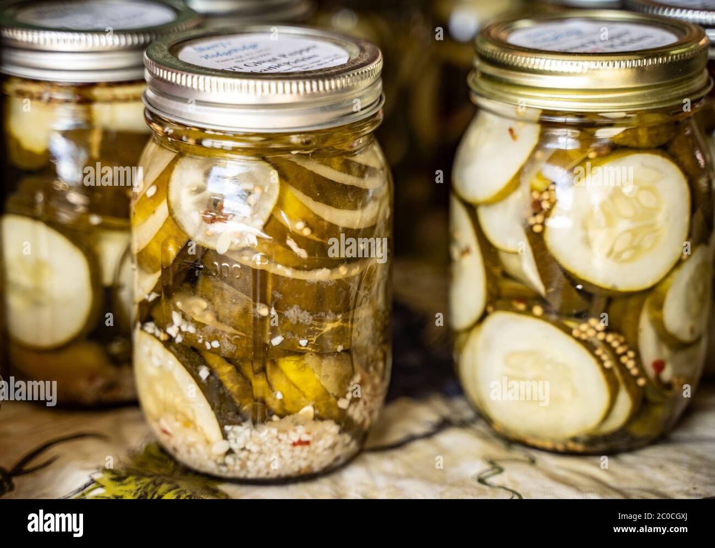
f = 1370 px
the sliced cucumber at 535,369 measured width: 50 millimeters.
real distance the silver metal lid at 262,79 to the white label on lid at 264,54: 41 millimeters.
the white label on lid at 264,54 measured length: 53 millimeters.
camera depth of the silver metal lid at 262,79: 389 millimeters.
